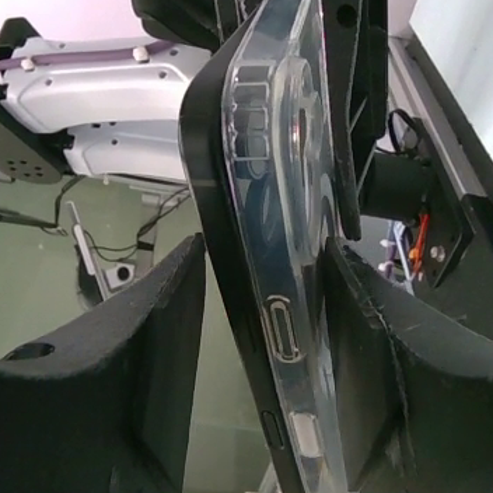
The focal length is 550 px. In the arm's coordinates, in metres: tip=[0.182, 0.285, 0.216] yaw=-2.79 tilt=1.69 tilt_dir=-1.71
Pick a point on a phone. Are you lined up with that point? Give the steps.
Phone: at (220, 165)
Where the gripper would land, going straight down: right of the image
Offset right in the image: about 0.031 m (measured parallel to the ground, though from here the point appears left of the landing spot)
Offset up in the image: about -0.029 m
Image right, in the arm's axes = (cos(yaw), sin(yaw)) = (cos(-2.79), sin(-2.79)) = (-0.939, -0.344)
Image up, in the arm's axes = (-sin(yaw), cos(yaw)) = (0.344, -0.939)
Move = offset right * image right + offset up * image up = 0.031 * (-0.939, -0.344) + (-0.029) * (0.344, -0.939) = (-0.039, 0.017) m
Target = tip + move = (0.182, 0.285) + (-0.039, 0.017) = (0.143, 0.302) m
Length of the move = sqrt((-0.039)^2 + 0.017^2) = 0.043 m
Lined up (within 0.02 m)? 0.043 >= 0.02, so no
